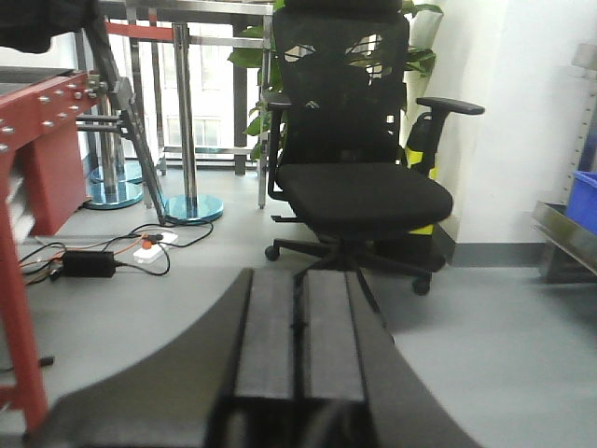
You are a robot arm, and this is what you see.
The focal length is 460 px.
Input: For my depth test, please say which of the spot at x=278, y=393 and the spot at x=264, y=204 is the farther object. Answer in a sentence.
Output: The farther one is the spot at x=264, y=204.
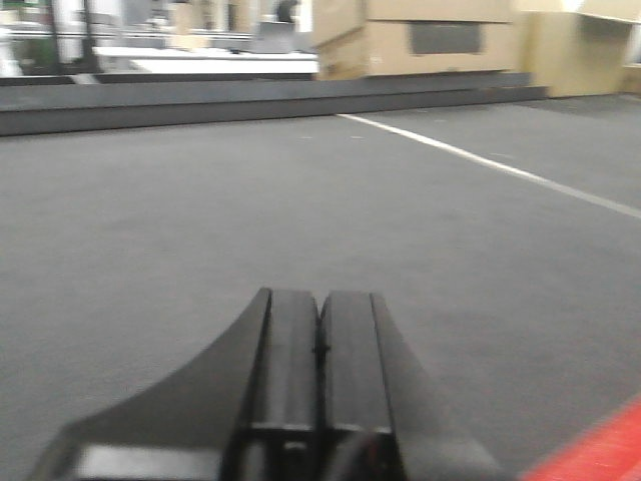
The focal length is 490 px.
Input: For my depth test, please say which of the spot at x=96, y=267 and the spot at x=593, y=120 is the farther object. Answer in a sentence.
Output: The farther one is the spot at x=593, y=120.
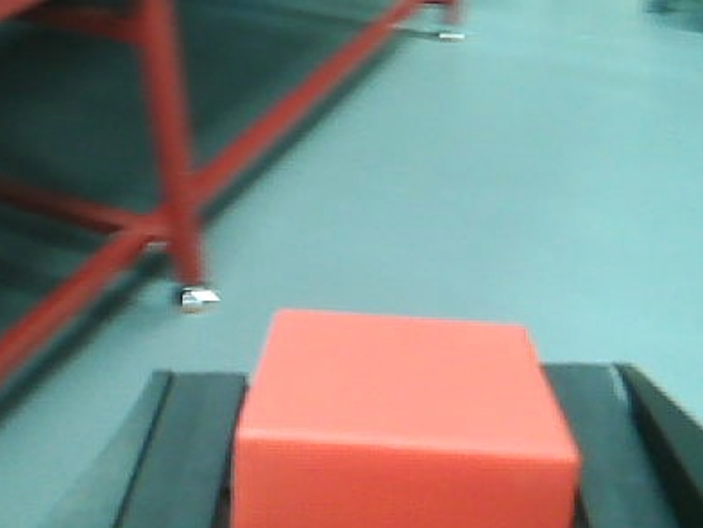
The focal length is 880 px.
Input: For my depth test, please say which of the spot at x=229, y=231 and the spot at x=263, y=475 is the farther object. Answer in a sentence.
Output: The farther one is the spot at x=229, y=231.
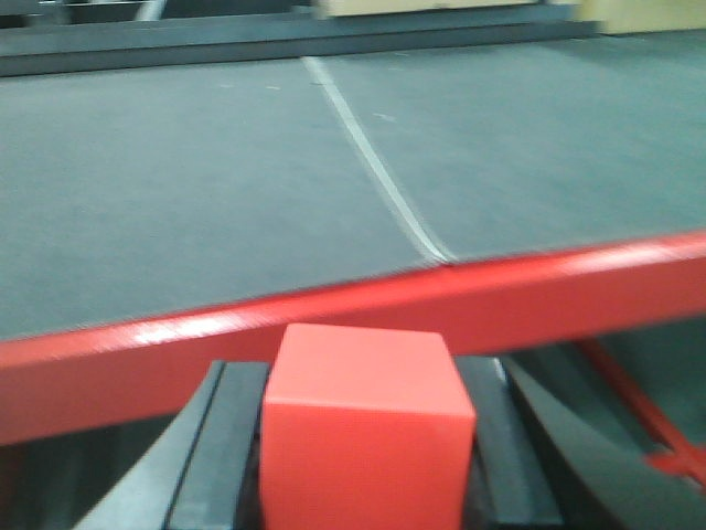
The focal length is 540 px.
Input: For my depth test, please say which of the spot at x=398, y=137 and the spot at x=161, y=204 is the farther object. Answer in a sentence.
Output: The farther one is the spot at x=398, y=137.
